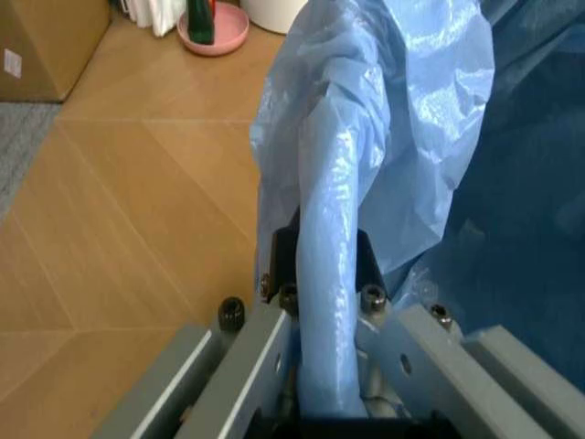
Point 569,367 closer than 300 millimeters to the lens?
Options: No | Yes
Yes
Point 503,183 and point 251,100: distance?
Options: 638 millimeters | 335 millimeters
638 millimeters
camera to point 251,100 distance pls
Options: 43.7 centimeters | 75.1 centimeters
75.1 centimeters
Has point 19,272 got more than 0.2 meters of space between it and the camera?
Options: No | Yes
Yes
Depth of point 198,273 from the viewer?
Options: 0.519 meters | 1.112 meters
0.519 meters
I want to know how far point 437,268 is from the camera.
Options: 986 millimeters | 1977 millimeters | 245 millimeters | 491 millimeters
245 millimeters
